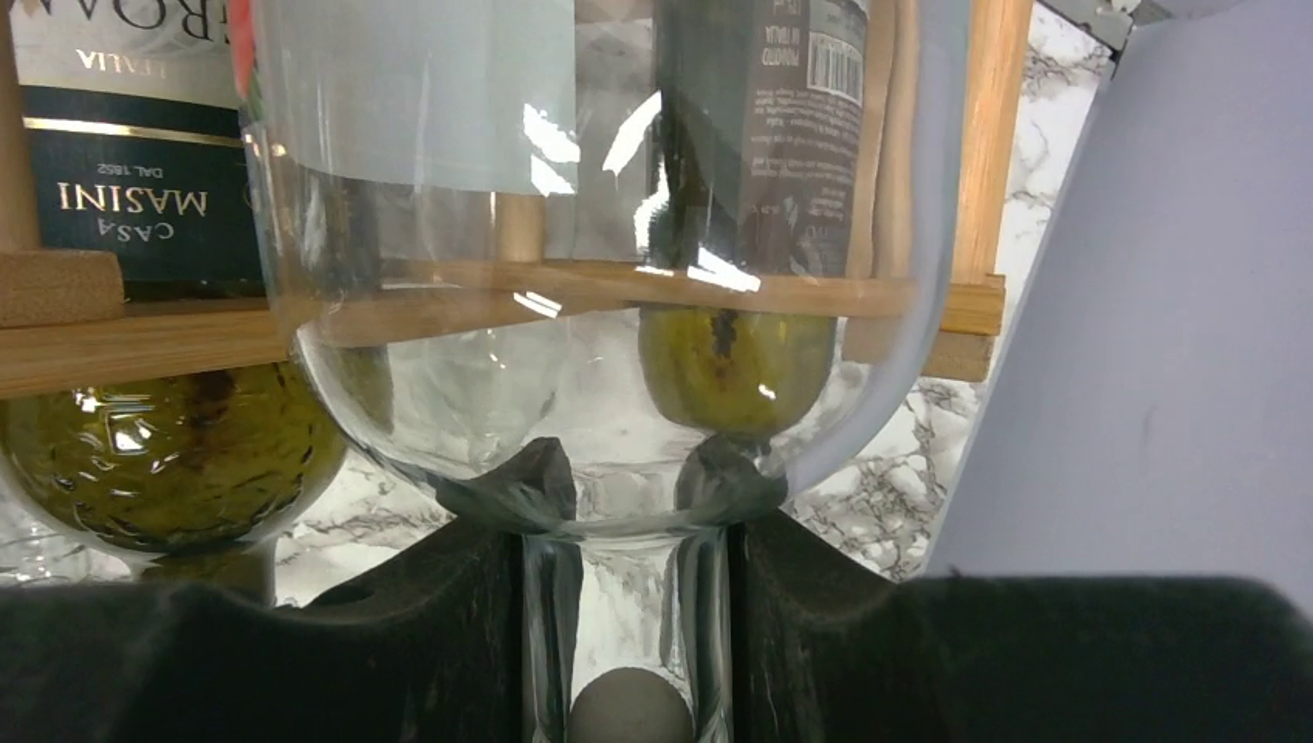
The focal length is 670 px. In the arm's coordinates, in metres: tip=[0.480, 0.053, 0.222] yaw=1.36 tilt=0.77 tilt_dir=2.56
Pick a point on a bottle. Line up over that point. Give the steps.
Bottle: at (171, 465)
Going straight down, the gripper lands at: (519, 353)
Error right in the image ≈ -0.095 m
Error up in the image ≈ 0.003 m
Image right, in the arm's axes = (cos(yaw), sin(yaw)) = (cos(1.36), sin(1.36)) = (0.209, 0.978)
Image up, in the arm's axes = (-sin(yaw), cos(yaw)) = (-0.978, 0.209)
Move = error right × image right + error up × image up = -0.095 × (0.209, 0.978) + 0.003 × (-0.978, 0.209) = (-0.023, -0.092) m
New position = tip + move = (0.480, 0.053) + (-0.023, -0.092) = (0.457, -0.039) m
Length of the move = √((-0.023)² + (-0.092)²) = 0.095 m
Lined up before moving (within 0.02 m)? 0.095 ≥ 0.02, so no
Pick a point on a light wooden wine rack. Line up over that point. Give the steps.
Light wooden wine rack: at (79, 341)
Going straight down, the gripper lands at: (519, 353)
Error right in the image ≈ -0.085 m
Error up in the image ≈ 0.035 m
Image right, in the arm's axes = (cos(yaw), sin(yaw)) = (cos(1.36), sin(1.36)) = (0.209, 0.978)
Image up, in the arm's axes = (-sin(yaw), cos(yaw)) = (-0.978, 0.209)
Move = error right × image right + error up × image up = -0.085 × (0.209, 0.978) + 0.035 × (-0.978, 0.209) = (-0.052, -0.076) m
New position = tip + move = (0.480, 0.053) + (-0.052, -0.076) = (0.428, -0.023) m
Length of the move = √((-0.052)² + (-0.076)²) = 0.092 m
Lined up before moving (within 0.02 m)? 0.092 ≥ 0.02, so no
